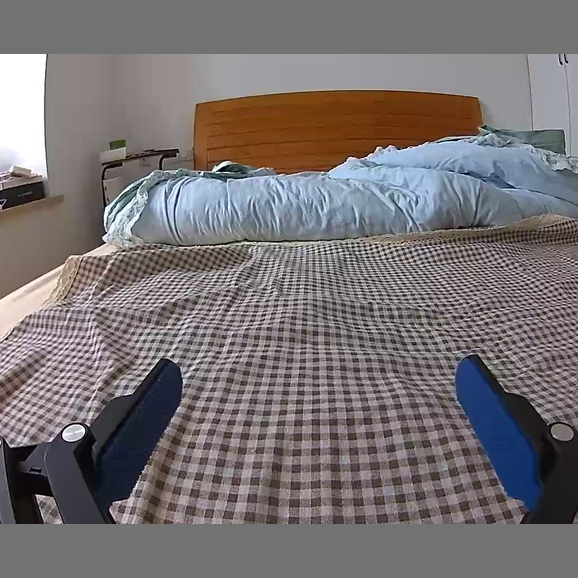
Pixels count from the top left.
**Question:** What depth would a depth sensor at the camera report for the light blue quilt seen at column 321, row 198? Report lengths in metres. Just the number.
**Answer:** 0.79

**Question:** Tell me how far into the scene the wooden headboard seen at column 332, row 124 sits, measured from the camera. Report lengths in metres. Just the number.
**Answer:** 1.75

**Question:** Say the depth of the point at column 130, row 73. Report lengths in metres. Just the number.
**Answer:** 1.75

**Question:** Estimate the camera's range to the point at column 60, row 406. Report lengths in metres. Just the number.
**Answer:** 0.26

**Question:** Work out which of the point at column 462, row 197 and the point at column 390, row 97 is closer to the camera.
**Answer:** point at column 462, row 197

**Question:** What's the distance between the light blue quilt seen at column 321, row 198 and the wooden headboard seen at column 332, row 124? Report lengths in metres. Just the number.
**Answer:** 1.20

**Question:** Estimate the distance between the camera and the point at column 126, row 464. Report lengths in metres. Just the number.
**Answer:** 0.07

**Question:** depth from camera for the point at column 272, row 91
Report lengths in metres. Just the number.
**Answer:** 1.76

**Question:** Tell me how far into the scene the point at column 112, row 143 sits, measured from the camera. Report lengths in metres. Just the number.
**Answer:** 1.61

